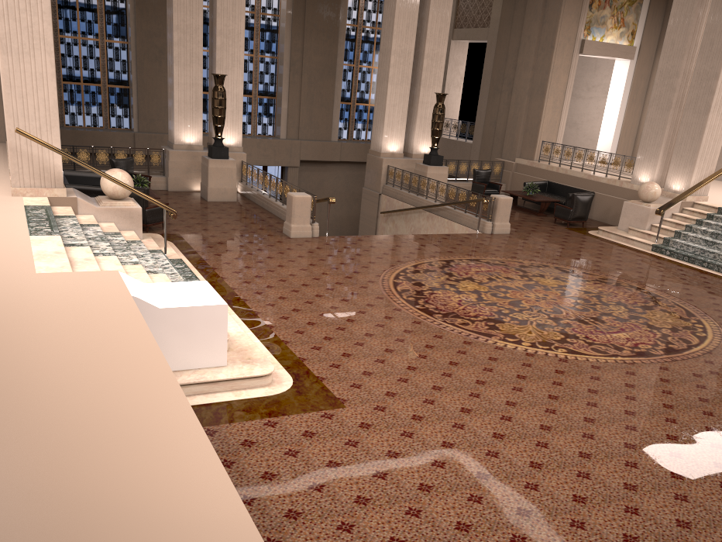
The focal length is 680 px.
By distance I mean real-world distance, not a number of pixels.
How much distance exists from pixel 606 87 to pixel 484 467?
2338 centimetres

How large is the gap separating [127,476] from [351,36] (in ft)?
81.2

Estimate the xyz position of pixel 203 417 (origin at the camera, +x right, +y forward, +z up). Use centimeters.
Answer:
(-144, 611, -133)

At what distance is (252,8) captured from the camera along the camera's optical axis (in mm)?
24414

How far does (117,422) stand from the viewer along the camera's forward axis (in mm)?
3975

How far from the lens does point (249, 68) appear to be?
24.9 metres

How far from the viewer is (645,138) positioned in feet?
57.3

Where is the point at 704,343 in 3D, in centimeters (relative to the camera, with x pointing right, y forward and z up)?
(477, 950, -102)

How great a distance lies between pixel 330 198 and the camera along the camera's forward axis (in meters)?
13.5

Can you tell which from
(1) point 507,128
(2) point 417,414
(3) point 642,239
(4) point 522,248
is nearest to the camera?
(2) point 417,414

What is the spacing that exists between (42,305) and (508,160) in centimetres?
1840

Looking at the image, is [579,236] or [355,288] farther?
[579,236]

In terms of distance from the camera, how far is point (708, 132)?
16.1 m

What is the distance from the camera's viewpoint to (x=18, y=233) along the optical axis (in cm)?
802

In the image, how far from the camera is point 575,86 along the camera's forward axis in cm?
2748

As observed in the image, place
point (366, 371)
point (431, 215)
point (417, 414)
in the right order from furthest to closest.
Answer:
1. point (431, 215)
2. point (366, 371)
3. point (417, 414)

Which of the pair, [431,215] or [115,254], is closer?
[115,254]

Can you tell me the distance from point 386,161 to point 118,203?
1007cm

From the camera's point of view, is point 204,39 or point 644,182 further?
point 204,39

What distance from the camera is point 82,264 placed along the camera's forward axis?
754 cm

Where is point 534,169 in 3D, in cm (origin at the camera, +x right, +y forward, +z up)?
(516, 2100, 299)

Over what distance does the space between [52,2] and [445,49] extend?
12028mm

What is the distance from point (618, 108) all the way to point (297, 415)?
2037 centimetres
